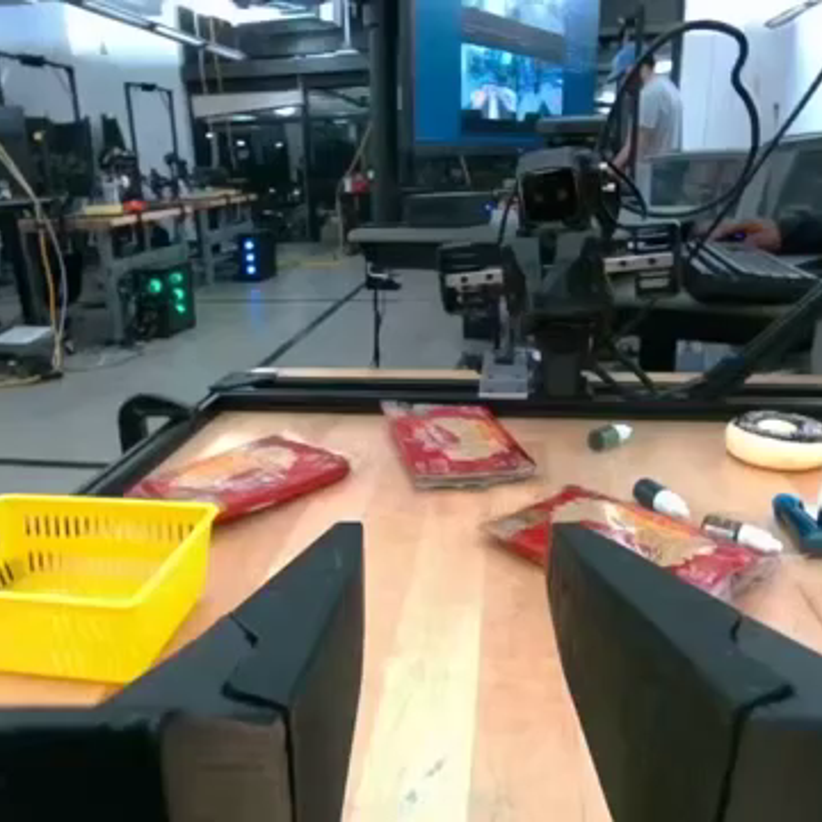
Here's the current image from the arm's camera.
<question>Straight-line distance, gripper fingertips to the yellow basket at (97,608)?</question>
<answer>Looks like 29.1 centimetres.</answer>
